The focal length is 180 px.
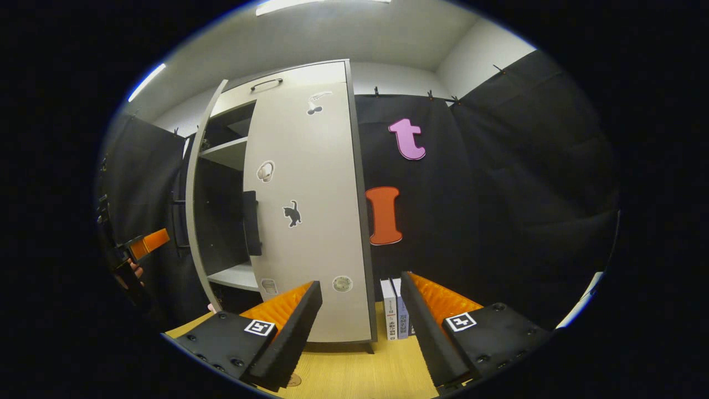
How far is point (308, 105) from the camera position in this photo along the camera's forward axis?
0.360 metres

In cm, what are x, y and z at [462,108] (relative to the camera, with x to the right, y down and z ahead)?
(70.2, -70.8, 83.8)

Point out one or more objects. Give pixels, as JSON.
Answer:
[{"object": "wooden table", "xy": [360, 377]}]

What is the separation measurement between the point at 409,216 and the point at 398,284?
391 millimetres

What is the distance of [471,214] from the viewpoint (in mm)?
814

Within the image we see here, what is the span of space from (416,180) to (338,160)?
596 millimetres

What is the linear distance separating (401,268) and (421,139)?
78.2 cm

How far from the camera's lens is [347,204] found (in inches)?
13.57

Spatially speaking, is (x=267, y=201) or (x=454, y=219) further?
(x=454, y=219)

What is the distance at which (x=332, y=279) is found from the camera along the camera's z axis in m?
0.331

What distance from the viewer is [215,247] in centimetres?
45.7

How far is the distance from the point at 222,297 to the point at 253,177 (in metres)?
0.511

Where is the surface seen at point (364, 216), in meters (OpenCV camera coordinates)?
(0.017, 0.029, 0.347)

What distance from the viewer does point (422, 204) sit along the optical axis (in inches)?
32.64

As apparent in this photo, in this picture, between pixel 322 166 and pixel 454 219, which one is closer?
pixel 322 166

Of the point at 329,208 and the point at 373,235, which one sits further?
the point at 373,235

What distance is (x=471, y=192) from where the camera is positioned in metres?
0.825

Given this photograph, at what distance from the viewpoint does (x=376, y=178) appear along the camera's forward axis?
0.836m
